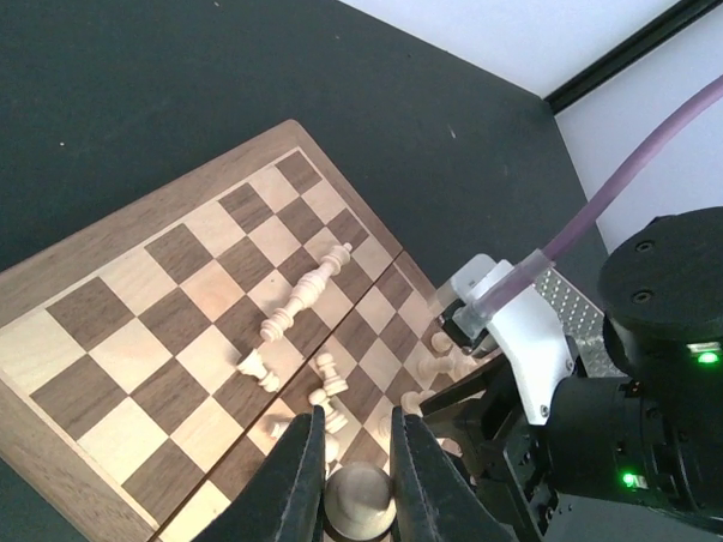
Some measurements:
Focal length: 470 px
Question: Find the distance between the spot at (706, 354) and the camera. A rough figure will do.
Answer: 0.14 m

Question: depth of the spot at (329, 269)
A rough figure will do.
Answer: 0.33 m

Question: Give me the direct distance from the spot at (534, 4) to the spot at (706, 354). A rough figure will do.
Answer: 0.65 m

